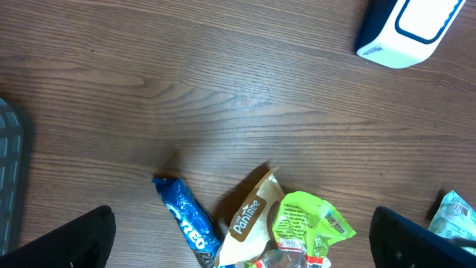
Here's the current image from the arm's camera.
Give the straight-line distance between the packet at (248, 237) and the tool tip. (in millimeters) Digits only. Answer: 262
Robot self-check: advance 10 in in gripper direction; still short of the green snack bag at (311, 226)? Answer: no
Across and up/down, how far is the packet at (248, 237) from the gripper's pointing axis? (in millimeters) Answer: right by 14, then down by 202
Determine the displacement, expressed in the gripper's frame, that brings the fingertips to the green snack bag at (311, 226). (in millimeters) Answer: right by 94, then down by 172, then forward by 157
